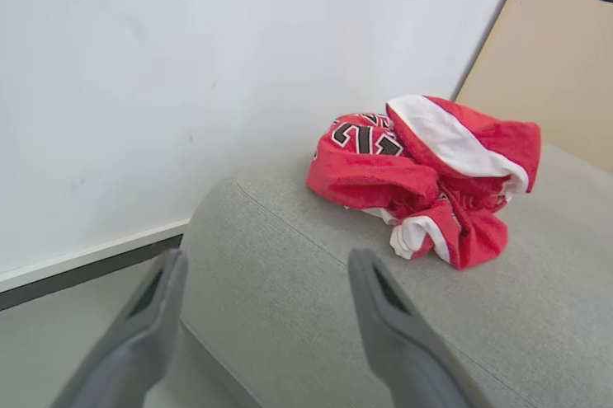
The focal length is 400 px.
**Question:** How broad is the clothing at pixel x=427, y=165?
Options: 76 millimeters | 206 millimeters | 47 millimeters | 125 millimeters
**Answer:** 206 millimeters

